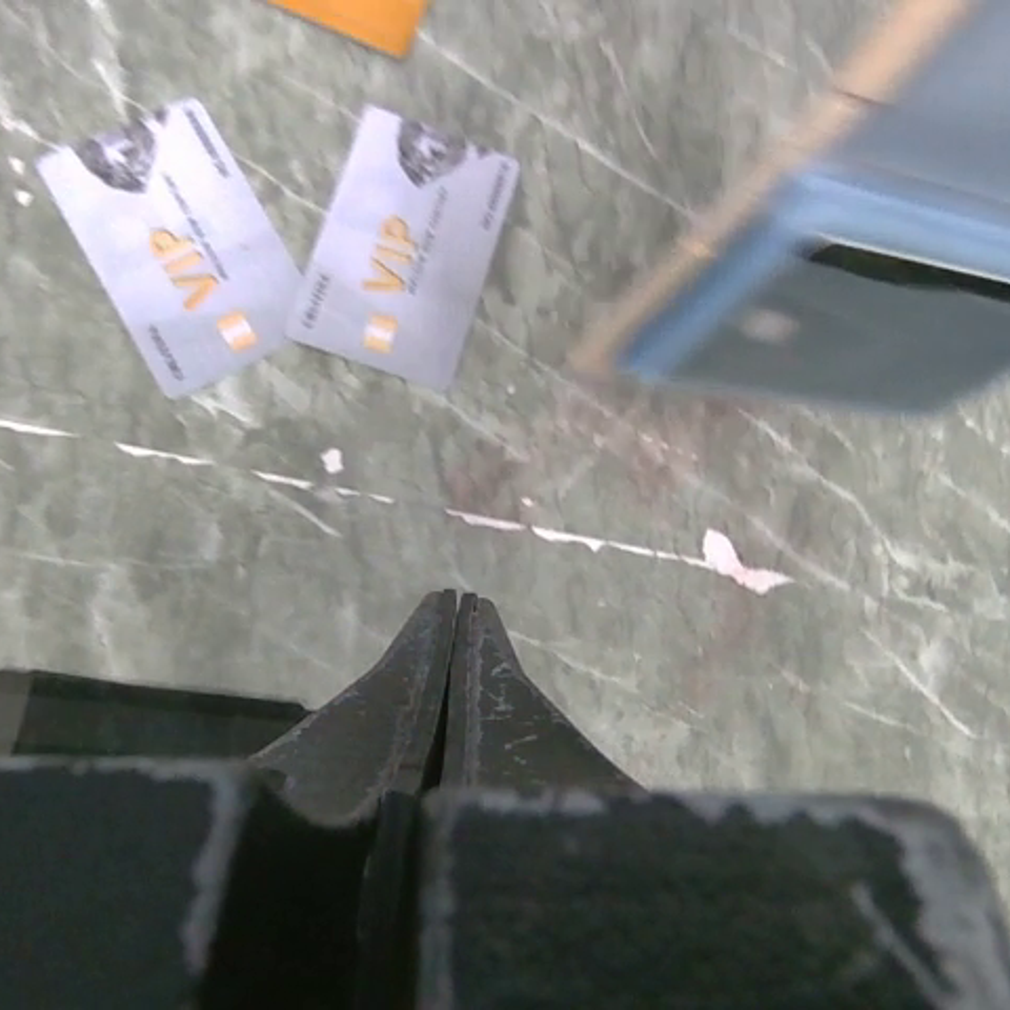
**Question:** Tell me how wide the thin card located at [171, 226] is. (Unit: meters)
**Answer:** About 0.053 meters

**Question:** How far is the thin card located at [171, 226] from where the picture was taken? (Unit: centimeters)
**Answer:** About 27.8 centimeters

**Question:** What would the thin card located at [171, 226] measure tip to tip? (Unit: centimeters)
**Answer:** About 8.4 centimeters

